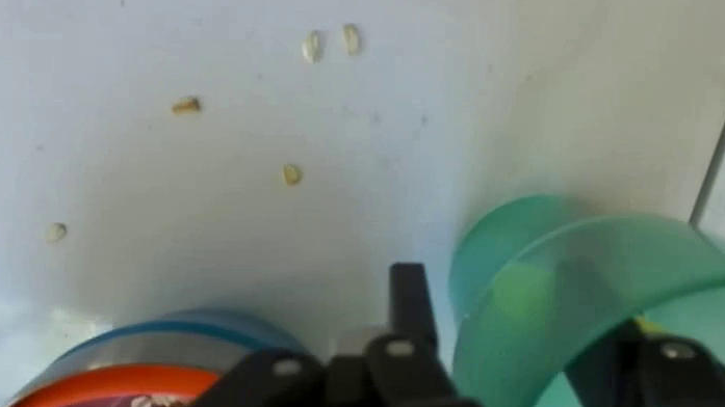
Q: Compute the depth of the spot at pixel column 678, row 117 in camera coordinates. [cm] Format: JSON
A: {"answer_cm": 26.4}
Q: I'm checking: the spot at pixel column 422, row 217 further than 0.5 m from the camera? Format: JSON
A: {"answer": false}
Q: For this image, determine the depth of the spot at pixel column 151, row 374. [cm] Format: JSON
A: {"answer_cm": 19.6}
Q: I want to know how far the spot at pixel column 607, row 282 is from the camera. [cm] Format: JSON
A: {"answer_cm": 15.5}
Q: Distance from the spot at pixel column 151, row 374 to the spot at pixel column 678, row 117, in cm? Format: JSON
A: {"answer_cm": 19.2}
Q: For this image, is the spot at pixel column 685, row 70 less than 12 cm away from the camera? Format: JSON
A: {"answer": false}
